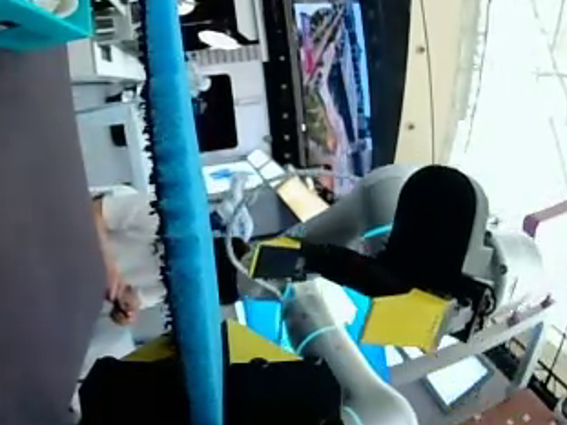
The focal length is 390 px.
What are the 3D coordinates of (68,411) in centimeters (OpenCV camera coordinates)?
(-37.1, 38.0, 56.0)

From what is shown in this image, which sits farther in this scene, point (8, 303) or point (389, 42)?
point (389, 42)

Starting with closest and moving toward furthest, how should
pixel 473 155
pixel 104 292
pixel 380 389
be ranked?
pixel 380 389, pixel 104 292, pixel 473 155

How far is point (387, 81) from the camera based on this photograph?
5840 mm

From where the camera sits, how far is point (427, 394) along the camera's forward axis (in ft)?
9.15

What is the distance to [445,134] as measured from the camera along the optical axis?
17.921 ft

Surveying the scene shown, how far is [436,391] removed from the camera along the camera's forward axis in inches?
108.71

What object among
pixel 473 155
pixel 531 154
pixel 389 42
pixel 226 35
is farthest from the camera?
pixel 226 35

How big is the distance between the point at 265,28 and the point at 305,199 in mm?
3192

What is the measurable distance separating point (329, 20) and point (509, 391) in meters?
6.06

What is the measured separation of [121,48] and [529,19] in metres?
4.95

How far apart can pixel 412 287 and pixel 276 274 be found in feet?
0.30

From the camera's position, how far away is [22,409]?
0.41 meters

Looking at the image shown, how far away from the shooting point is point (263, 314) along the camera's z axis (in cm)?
172.0

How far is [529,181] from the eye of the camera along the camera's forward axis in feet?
14.39

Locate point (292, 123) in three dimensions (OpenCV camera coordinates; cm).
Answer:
(18.7, -162.2, 694.4)

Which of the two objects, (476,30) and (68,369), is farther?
(476,30)

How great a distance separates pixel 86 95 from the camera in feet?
10.44

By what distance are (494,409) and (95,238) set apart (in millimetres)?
3046

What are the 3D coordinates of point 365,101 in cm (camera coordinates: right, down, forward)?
(151.7, -194.4, 663.1)

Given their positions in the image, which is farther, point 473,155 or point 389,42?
point 389,42

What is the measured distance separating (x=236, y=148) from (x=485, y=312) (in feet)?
24.11

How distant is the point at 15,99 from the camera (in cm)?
51.3
